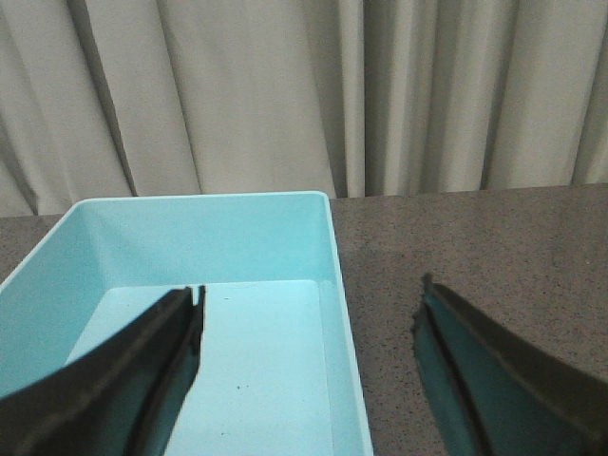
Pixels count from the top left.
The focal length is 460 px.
As for pixel column 100, row 97 and pixel column 446, row 301, the farther away is pixel column 100, row 97.
The distance from the camera to pixel column 175, row 343 is 4 in.
Between pixel column 42, row 281 and pixel column 460, row 428, the distance is 15 in.
Between pixel column 104, row 139 and pixel column 42, row 281, the nearer to the camera turns out to be pixel column 42, row 281.
